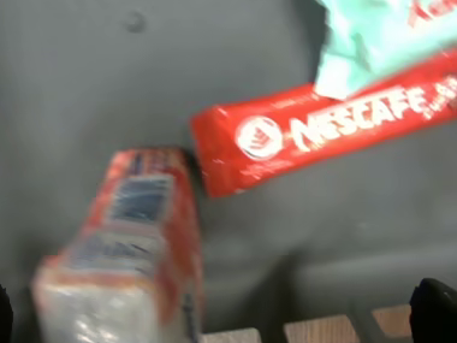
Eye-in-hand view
direction to move the red sachet at [272, 134] to reach the small packet at [413, 0], left or right: right
The small packet at [413, 0] is the target; the vertical direction the red sachet at [272, 134] needs to travel in the image is up.
